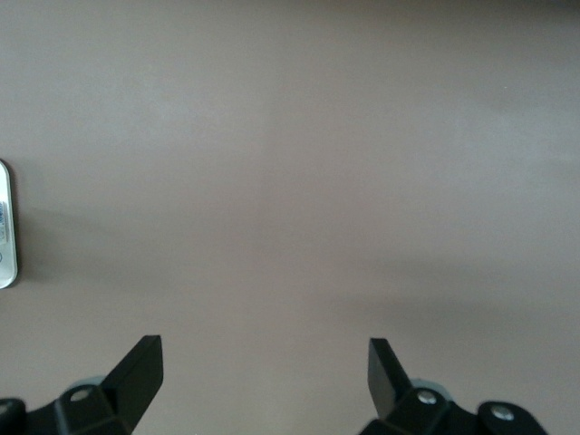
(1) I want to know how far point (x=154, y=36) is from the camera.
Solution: about 0.532m
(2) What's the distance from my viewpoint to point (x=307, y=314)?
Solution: about 0.593m
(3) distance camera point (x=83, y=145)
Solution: about 0.557m
